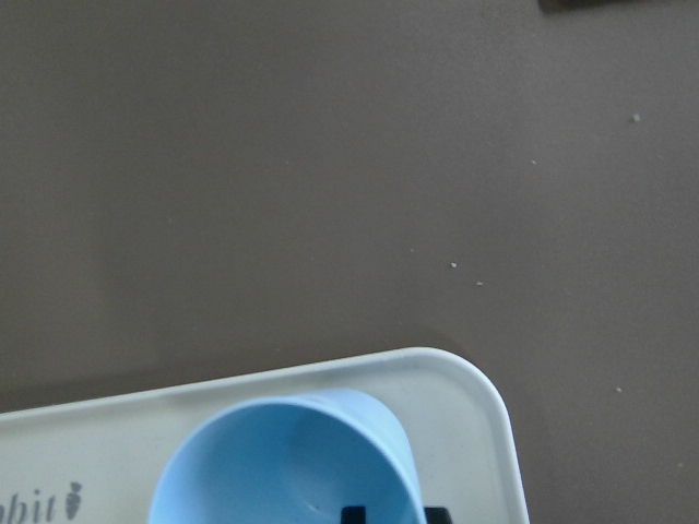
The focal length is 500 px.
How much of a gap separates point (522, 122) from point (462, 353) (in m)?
0.101

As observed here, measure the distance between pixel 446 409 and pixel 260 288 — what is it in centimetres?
9.5

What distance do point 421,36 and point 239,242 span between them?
0.395 ft

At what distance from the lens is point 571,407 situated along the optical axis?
0.207 meters

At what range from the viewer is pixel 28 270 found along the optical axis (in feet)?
0.775

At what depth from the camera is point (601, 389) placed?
0.677ft

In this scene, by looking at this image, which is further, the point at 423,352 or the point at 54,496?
the point at 54,496

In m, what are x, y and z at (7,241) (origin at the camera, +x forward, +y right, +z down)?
(0.238, -0.162, -0.009)

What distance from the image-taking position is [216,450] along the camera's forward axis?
8.29 inches

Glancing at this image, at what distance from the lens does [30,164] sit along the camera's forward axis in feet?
0.782

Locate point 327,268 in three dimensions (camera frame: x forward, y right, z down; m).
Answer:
(0.221, -0.010, 0.003)

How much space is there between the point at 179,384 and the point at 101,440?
4.4cm

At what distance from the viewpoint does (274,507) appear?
20.9 cm

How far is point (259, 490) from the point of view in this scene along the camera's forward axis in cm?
20.9

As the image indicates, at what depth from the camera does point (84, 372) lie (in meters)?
0.231

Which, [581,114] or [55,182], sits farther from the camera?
[55,182]

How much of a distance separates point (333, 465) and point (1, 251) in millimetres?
184

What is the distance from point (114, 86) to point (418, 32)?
0.142m

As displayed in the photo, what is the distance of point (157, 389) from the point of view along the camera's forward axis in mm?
227

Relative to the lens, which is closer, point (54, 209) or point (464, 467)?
point (464, 467)

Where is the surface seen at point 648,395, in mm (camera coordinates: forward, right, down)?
(204, 121, 55)
